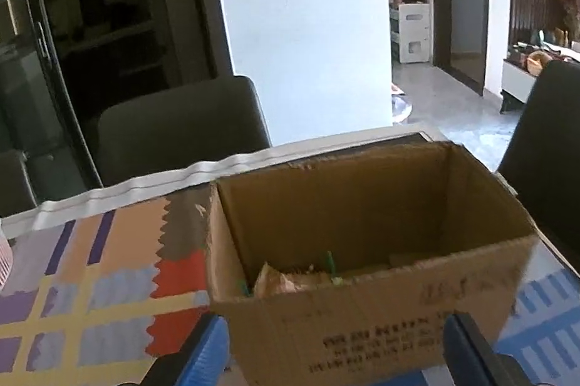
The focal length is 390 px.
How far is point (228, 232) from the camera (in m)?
0.347
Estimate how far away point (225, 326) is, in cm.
11.4
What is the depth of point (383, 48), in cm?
135.6
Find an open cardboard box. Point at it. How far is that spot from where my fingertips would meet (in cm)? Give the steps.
Where the fingertips would meet: pixel (334, 319), depth ≈ 13.1 cm
Open cardboard box: pixel (371, 331), depth ≈ 26.5 cm
Ahead = object depth - fingertip depth = 26.5 - 13.1 = 13.4 cm
Right of the fingertips ≈ 2.6 cm
Down from the fingertips ≈ 4.5 cm
Distance = √(ahead² + right² + down²) = √(13.4² + 2.6² + 4.5²) = 14.4 cm
